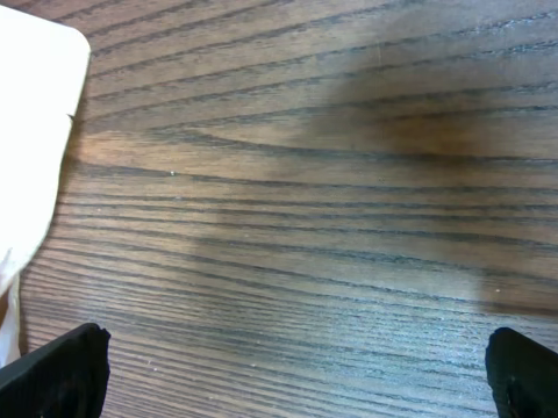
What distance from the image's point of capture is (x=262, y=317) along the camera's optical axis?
13.3 centimetres

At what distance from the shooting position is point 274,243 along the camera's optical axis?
0.12 m

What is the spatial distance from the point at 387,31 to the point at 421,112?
22 millimetres

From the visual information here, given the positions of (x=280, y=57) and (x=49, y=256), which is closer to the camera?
(x=280, y=57)

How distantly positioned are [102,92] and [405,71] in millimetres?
101

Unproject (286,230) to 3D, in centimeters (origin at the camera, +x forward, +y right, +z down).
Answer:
(12.1, 0.3, 0.7)

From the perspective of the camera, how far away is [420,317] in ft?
0.37

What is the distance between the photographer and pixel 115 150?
0.14m

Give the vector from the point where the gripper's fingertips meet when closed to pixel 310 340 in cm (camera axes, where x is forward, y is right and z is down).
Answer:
(3.4, 0.4, 1.1)

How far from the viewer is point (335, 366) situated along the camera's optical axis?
128 mm

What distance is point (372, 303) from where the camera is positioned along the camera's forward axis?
0.381 feet

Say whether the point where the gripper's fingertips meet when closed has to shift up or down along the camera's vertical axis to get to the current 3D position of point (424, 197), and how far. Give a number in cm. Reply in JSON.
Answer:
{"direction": "up", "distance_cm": 3.7}

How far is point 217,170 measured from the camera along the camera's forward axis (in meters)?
0.12

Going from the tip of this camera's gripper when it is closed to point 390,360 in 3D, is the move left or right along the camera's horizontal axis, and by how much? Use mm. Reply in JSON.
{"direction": "right", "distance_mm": 29}

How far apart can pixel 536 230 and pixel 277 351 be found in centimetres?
9.2

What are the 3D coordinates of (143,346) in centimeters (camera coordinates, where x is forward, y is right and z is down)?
(16.0, -5.6, 5.7)

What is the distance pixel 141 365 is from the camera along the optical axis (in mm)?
164

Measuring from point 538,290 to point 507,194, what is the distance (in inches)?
1.12

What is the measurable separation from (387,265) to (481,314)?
0.098ft

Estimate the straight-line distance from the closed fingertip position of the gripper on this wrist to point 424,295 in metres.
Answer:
0.04

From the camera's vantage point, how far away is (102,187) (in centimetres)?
14.5

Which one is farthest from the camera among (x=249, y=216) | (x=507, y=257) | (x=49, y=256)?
(x=49, y=256)

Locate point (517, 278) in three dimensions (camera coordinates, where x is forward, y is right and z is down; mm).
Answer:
(98, 65, 19)

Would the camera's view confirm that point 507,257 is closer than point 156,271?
Yes

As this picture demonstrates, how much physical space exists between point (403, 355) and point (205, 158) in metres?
0.09

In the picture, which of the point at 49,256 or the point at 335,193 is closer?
the point at 335,193

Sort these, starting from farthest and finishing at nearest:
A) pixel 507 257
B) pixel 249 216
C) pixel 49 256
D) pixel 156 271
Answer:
pixel 49 256 → pixel 156 271 → pixel 249 216 → pixel 507 257
